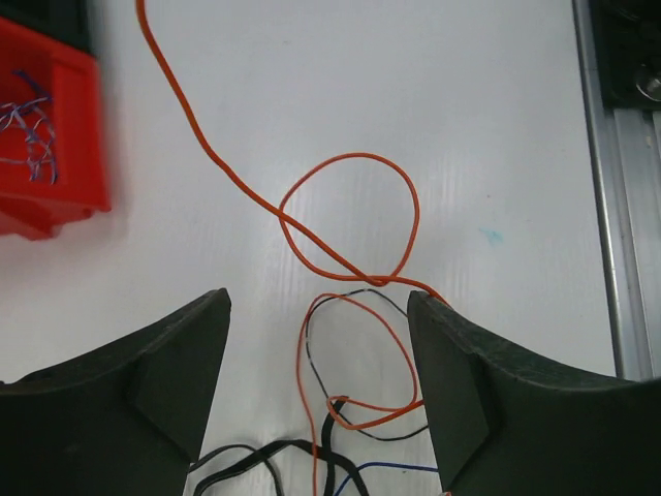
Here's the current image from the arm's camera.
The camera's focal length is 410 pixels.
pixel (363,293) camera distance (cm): 26.7
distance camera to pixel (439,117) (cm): 30.7
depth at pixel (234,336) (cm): 25.9
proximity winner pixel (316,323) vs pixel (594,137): pixel (316,323)
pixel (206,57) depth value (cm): 32.3
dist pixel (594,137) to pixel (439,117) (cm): 11.8
